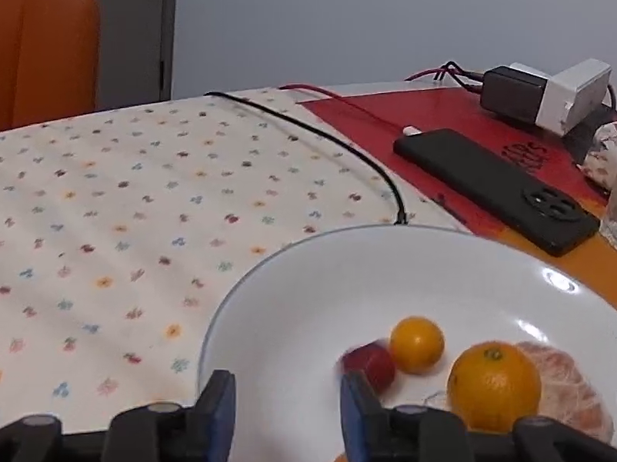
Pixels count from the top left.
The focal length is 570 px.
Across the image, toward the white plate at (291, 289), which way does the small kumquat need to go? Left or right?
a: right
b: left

b: left

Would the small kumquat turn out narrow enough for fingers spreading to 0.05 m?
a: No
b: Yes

b: Yes

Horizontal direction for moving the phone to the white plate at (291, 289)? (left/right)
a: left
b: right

a: left

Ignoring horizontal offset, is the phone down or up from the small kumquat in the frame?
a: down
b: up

b: up

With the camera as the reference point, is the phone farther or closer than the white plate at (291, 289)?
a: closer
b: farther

b: farther

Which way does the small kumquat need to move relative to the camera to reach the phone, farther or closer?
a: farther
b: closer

a: farther

